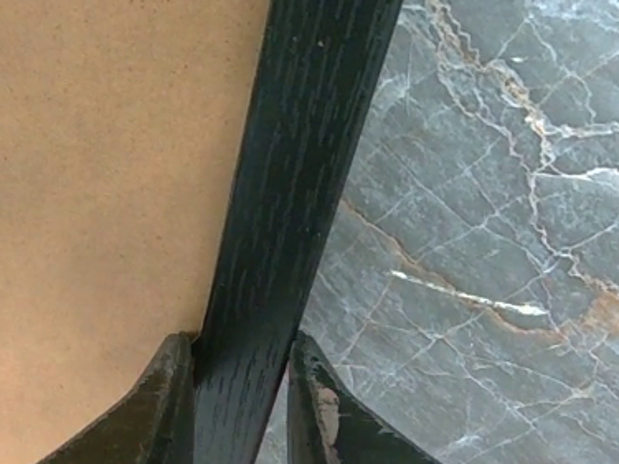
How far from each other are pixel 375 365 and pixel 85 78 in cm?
9.3

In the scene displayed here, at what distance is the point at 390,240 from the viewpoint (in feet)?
0.498

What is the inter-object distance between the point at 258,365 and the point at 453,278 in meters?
0.045

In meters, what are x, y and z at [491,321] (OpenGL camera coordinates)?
(0.039, -0.020, -0.158)

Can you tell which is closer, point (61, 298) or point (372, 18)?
point (372, 18)

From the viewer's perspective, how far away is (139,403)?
3.95 inches

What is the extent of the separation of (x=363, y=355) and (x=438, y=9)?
0.081 m

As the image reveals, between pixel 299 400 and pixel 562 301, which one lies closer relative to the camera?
pixel 299 400

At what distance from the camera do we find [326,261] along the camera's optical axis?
157 millimetres

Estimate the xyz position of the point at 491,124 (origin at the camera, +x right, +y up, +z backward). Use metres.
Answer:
(0.033, 0.020, -0.135)

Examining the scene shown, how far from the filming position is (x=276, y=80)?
118mm

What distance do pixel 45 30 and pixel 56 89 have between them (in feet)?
0.035

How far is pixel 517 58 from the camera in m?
0.128

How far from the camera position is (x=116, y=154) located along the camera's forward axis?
0.433ft

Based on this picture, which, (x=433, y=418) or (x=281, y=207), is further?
(x=433, y=418)

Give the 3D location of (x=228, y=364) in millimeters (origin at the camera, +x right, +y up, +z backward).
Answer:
(-17, -28, -150)

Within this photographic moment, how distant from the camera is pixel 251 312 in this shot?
0.143 m

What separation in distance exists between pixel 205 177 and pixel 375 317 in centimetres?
5.5

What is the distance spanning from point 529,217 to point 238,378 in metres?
0.068

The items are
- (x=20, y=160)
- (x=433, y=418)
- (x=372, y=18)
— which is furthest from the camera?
(x=433, y=418)

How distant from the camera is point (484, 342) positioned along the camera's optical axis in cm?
16.2

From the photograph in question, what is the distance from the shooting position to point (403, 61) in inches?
5.17

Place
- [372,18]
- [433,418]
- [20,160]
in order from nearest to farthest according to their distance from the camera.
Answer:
[372,18], [20,160], [433,418]
